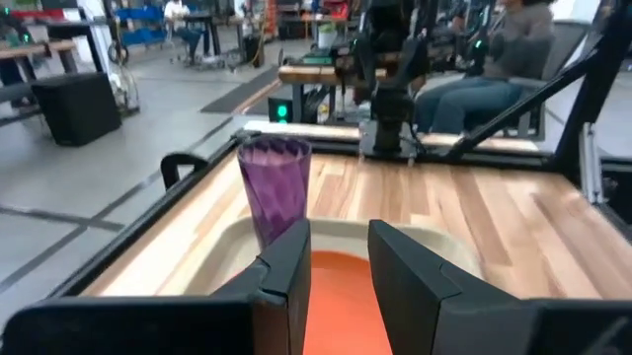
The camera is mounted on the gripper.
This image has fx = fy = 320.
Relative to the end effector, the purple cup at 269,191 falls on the left.
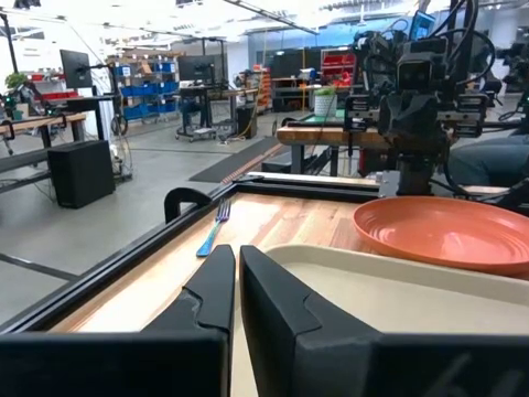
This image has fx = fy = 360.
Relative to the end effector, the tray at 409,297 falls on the right.
